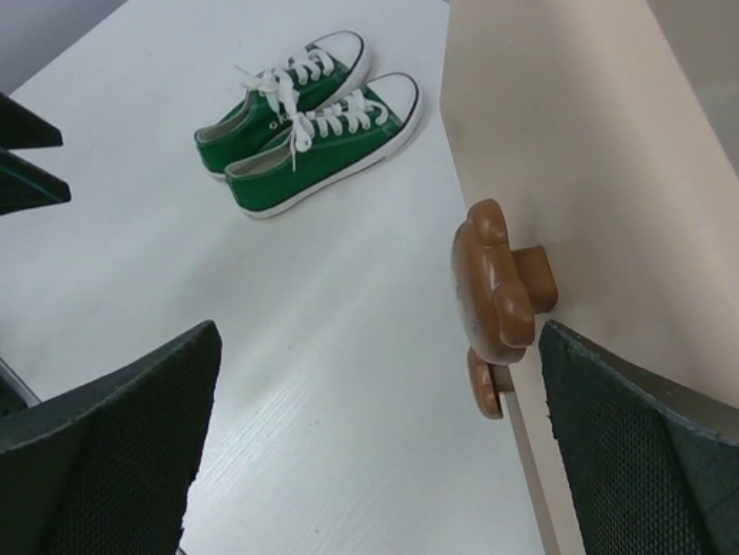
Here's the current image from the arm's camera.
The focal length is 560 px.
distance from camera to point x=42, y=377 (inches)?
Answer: 23.9 inches.
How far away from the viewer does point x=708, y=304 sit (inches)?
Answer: 4.4 inches.
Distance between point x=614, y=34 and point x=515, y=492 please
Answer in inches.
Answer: 18.8 inches.
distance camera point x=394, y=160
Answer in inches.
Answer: 26.3 inches.
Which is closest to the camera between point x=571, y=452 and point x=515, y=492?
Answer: Point x=571, y=452.
